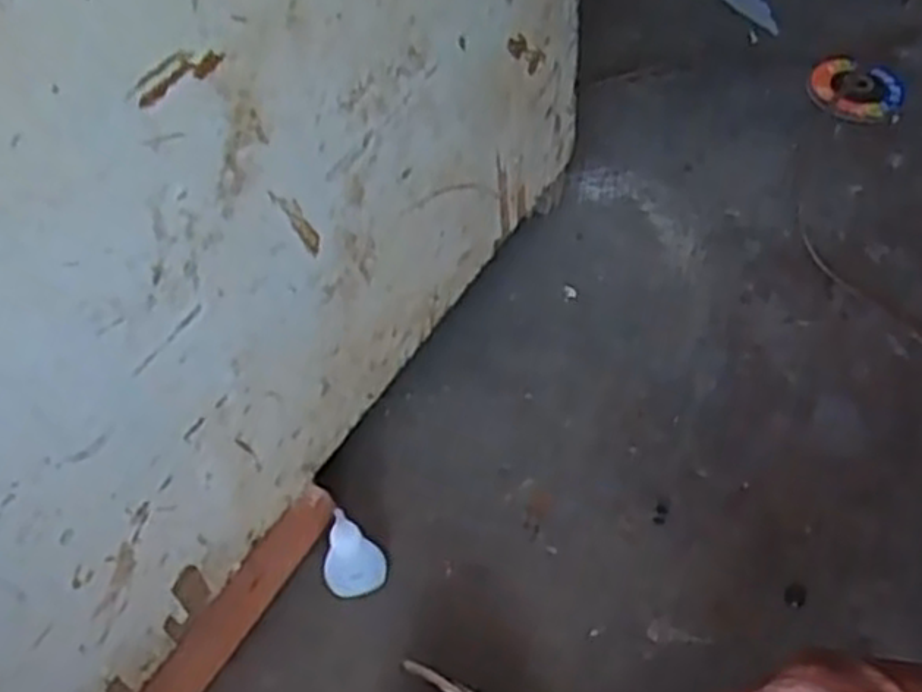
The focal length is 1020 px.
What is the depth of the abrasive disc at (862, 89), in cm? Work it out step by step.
Endpoints: (808, 78), (902, 106)
True size: about 9.0 cm
Size in pixels = sqrt((902 - 808)^2 + (106 - 78)^2) = 98 px
Depth = focal length * true size / size in pixels = 1020 * 9.0 / 98 = 93.7 cm
